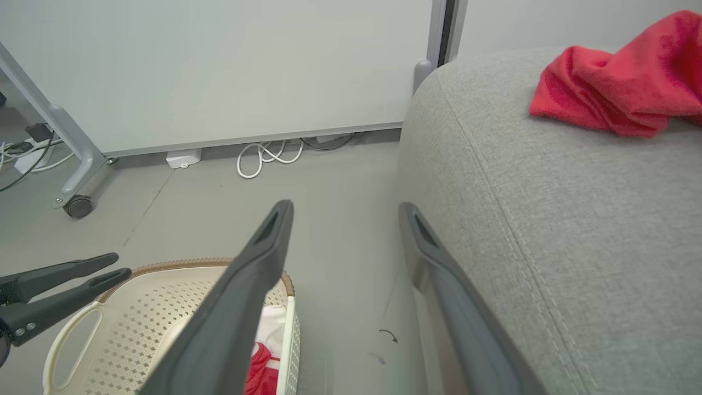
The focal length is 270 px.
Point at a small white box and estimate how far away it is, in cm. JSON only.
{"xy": [181, 158], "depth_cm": 80.5}
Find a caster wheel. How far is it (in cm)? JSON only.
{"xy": [79, 206], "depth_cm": 68.7}
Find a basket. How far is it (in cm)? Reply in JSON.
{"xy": [137, 310], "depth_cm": 41.0}
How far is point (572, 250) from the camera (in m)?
0.154
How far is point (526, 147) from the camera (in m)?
0.214
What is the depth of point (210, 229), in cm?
63.9
